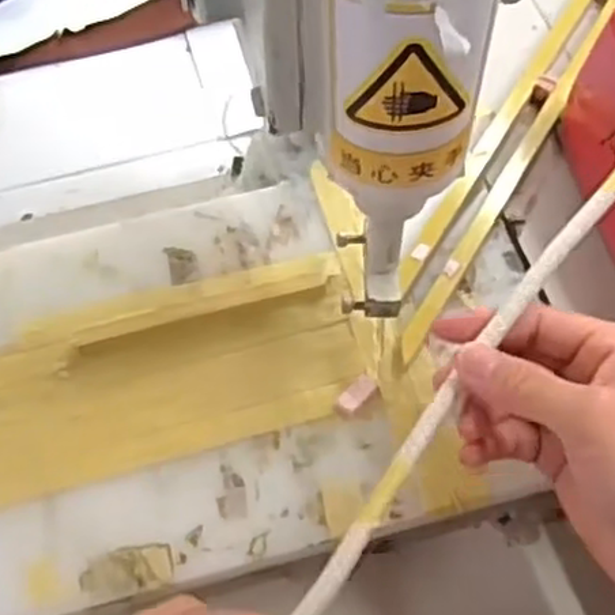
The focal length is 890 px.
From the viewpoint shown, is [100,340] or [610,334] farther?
[100,340]

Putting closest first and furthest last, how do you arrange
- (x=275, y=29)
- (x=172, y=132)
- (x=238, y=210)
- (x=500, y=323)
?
(x=275, y=29) → (x=500, y=323) → (x=238, y=210) → (x=172, y=132)

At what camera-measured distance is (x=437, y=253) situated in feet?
1.54

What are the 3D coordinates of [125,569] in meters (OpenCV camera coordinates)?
(-0.081, 0.117, 0.402)

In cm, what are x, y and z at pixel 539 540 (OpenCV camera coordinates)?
(12.0, 12.1, 46.8)

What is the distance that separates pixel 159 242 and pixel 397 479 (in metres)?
0.19

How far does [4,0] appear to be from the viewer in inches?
25.11

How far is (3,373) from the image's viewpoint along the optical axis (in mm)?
447

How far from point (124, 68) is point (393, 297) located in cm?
31.6

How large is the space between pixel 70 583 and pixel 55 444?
6.6cm

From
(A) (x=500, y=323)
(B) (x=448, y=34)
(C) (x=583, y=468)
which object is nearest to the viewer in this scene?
(B) (x=448, y=34)

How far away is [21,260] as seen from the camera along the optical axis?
479 millimetres

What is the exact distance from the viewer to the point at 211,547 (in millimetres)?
407

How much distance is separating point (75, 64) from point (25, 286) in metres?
0.22

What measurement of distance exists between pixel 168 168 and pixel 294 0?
0.33 meters

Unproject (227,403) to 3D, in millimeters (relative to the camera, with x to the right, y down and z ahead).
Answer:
(-39, 47, 439)

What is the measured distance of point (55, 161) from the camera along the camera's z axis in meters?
0.58

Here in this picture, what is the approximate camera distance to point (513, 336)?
1.281ft

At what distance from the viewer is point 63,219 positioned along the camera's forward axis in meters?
0.56

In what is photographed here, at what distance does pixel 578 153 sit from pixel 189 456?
0.26 metres

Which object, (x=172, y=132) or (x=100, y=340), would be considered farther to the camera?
(x=172, y=132)

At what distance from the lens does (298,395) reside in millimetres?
439
